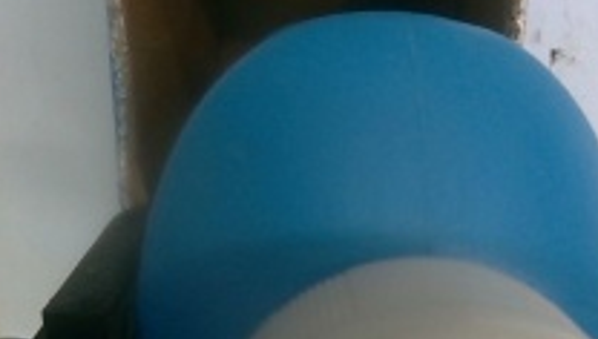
[request] Estimate how far from the lens point <541, 53> is.
[reply] About 32.7 centimeters from the camera.
[request] What depth would a depth sensor at the camera report for the bottle @ <380, 214>?
[reply] It's about 7.2 centimeters away.
[request] What's the distance to point <355, 222> from the camera position?
[reply] 7.1 centimeters.
[request] Who is nearer to the camera, point <357, 196> or point <58, 205>?
[reply] The closer one is point <357, 196>.
[request] Has point <73, 228> got more than 17 centimeters of space between it and the camera? Return a boolean.
[reply] True
[request] Point <125, 10> and point <87, 21>: which is further from the camera?
[reply] Point <87, 21> lies farther out.
[request] Between the bottle @ <380, 214> and point <87, 21>, how far is it?
[reply] Around 29.1 centimeters.
